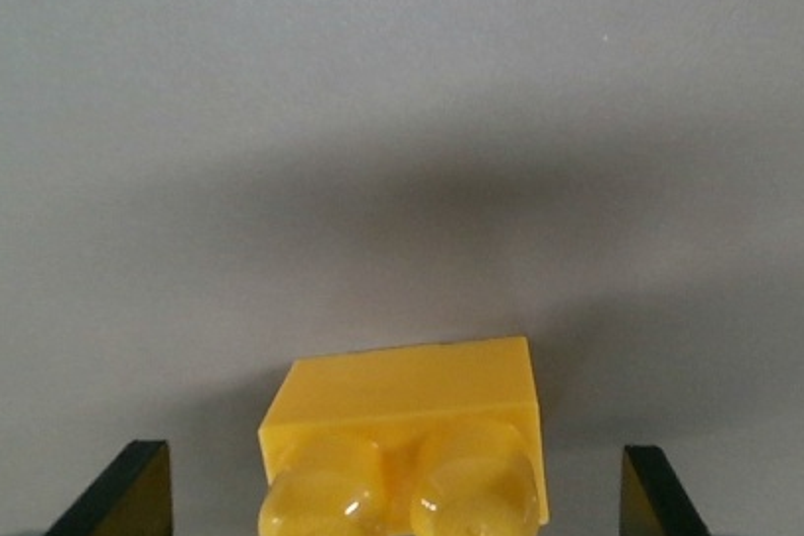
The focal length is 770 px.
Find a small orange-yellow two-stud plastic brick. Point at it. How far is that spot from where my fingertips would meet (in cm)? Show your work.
Where the fingertips would meet: at (399, 460), depth ≈ 16.4 cm
Small orange-yellow two-stud plastic brick: at (399, 440), depth ≈ 17.1 cm
Ahead = object depth − fingertip depth = 17.1 − 16.4 = 0.7 cm
Right of the fingertips ≈ -0.1 cm
Down from the fingertips ≈ -0.2 cm
Total distance = √(ahead² + right² + down²) = √(0.7² + (-0.1)² + (-0.2)²) = 0.7 cm
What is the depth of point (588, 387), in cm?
20.3
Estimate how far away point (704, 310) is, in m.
0.20
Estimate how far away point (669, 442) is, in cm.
20.6
